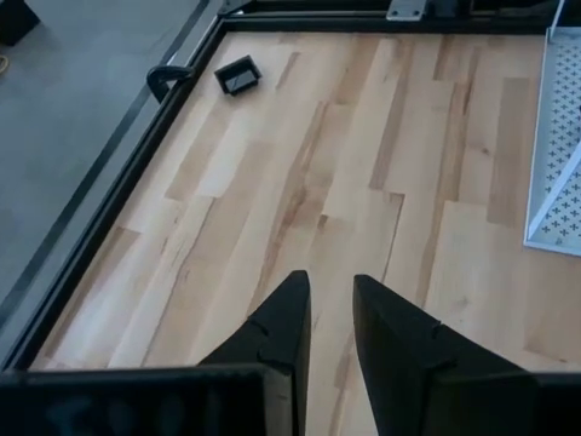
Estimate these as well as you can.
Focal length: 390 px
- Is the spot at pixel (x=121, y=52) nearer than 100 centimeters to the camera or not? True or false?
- False
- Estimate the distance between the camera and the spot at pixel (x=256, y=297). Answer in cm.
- 42.5 centimeters
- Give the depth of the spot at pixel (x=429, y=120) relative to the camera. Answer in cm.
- 48.6 centimeters
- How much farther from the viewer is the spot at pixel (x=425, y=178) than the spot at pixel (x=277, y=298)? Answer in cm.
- 35.9 centimeters
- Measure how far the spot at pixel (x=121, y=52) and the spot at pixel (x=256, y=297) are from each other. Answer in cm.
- 235.1 centimeters
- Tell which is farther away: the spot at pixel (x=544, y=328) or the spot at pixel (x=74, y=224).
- The spot at pixel (x=74, y=224)
